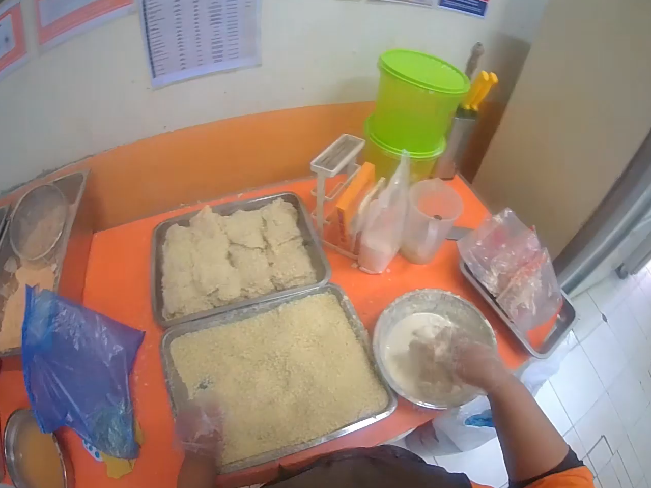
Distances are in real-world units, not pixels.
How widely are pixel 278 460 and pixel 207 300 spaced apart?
0.321 meters

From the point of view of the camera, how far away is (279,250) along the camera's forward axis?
25.47 inches

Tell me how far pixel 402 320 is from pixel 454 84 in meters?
0.508

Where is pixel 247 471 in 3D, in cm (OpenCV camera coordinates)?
(-13.5, 35.1, 38.3)

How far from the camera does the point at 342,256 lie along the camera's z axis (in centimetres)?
71.1

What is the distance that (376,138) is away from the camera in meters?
0.685

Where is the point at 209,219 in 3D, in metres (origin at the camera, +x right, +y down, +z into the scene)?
(-0.275, -0.055, 0.701)

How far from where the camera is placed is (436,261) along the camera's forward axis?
27.17 inches

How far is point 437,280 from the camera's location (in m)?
0.659

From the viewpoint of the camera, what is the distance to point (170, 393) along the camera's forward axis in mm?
458

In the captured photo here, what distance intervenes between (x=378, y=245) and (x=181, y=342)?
0.450 m

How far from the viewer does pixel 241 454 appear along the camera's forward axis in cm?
41.8

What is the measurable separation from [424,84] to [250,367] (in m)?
0.639

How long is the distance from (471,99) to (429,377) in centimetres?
68.7

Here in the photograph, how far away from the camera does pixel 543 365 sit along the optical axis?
67.5 centimetres

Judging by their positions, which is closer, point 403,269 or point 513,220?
point 513,220

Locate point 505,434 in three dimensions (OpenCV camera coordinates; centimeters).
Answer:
(24.0, 26.9, 32.3)

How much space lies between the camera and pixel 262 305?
1.919 ft

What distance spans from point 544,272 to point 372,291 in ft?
1.251
